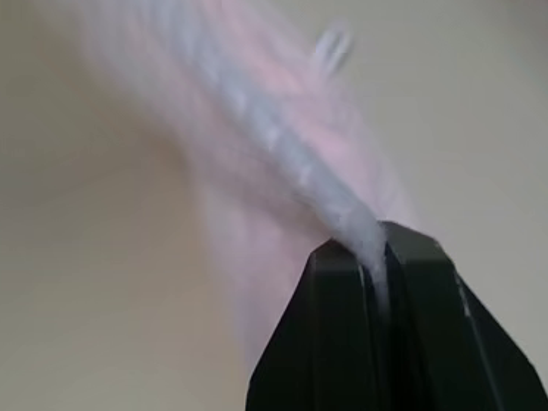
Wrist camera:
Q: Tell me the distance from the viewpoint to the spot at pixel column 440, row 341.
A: 6.3 centimetres
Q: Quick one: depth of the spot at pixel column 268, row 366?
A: 6.6 centimetres
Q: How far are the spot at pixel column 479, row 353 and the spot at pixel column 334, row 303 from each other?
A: 1.8 centimetres
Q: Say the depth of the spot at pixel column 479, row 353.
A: 6.2 centimetres
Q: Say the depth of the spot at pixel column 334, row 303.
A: 7.0 centimetres
